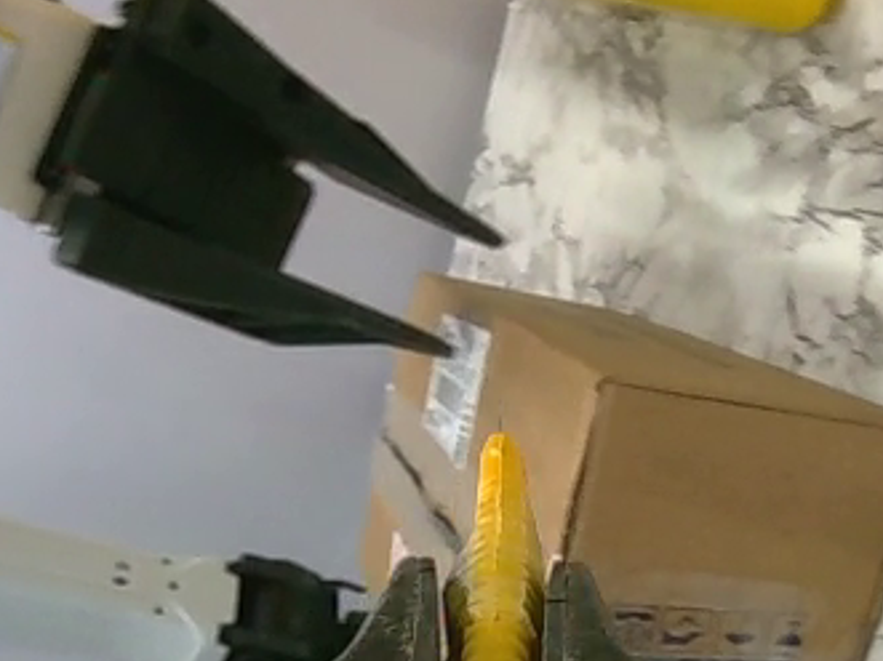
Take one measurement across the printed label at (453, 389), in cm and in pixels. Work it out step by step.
Physical size ~ 4.5 cm
Endpoints: (444, 448), (465, 322)
Size in pixels = sqrt((465 - 444)**2 + (448 - 322)**2) = 128 px
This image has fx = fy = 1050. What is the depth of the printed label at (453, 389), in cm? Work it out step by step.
Distance = focal length * physical size / size in pixels = 1050 * 4.5 / 128 = 36.9 cm
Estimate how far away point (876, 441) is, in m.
0.26
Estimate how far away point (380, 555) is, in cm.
44.2
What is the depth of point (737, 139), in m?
0.40
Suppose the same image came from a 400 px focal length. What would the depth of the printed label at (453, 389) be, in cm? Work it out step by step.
Distance = focal length * physical size / size in pixels = 400 * 4.5 / 128 = 14.1 cm
